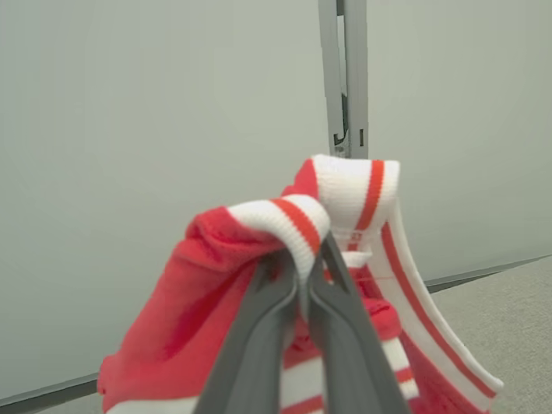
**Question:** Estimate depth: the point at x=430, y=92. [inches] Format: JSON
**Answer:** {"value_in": 28.4}

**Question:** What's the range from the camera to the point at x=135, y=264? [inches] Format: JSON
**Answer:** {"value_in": 29.5}

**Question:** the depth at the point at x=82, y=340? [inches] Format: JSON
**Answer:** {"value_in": 31.4}

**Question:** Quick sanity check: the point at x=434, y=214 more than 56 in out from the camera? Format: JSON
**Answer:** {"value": false}

